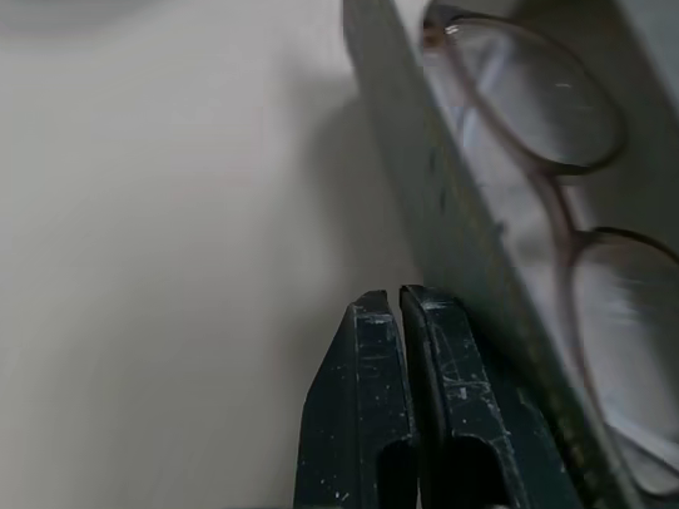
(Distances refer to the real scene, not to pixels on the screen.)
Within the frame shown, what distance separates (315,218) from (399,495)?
0.098m

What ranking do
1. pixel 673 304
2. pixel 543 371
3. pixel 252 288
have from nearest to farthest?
pixel 543 371, pixel 673 304, pixel 252 288

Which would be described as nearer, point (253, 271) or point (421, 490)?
point (421, 490)

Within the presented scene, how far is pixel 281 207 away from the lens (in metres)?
0.153

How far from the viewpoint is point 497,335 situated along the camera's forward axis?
75 millimetres

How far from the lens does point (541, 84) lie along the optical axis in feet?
0.435

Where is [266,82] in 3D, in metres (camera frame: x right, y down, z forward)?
(-0.025, -0.059, 0.168)

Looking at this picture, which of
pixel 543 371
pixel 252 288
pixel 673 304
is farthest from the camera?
pixel 252 288

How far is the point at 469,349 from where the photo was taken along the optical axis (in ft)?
0.236

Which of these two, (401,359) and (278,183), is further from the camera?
(278,183)

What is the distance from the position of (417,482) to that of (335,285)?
0.083 meters

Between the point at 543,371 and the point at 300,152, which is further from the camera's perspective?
the point at 300,152

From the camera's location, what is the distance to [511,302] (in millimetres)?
70

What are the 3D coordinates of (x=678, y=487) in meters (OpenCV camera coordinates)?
(0.066, 0.046, 0.095)

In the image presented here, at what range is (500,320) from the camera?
0.240 feet

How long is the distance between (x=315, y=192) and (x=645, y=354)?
3.79 inches

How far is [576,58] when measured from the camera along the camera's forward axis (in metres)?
0.130

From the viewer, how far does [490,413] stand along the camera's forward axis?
6.3cm

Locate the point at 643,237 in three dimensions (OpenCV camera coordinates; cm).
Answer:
(7.1, -0.4, 11.4)

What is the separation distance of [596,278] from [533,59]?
64 mm

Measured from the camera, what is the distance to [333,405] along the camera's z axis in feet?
0.215

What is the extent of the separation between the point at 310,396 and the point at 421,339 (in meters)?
0.019
